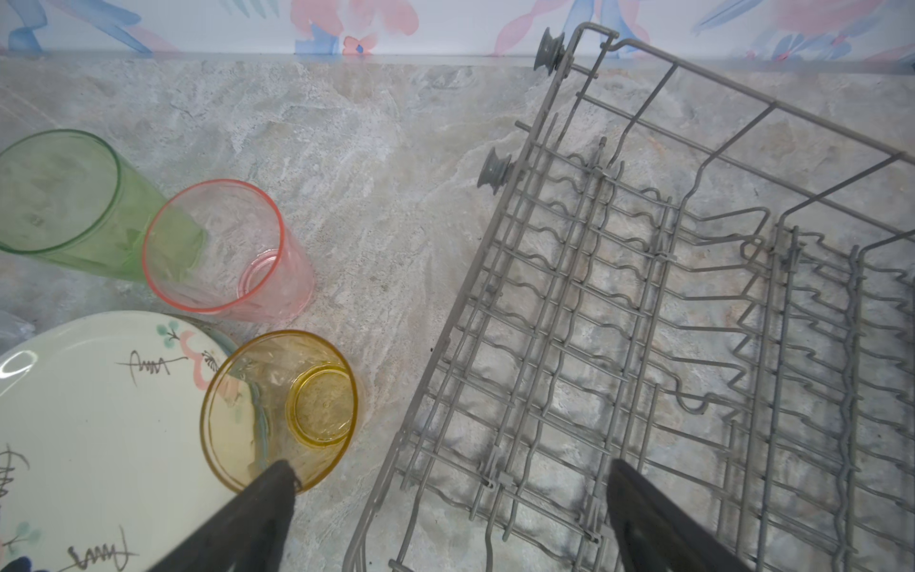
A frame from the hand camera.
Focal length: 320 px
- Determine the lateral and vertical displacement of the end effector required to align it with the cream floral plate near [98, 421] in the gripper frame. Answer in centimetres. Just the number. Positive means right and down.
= -24.4, 8.7
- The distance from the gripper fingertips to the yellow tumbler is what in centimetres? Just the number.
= 20.6
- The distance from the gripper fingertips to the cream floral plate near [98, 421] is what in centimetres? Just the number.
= 27.9
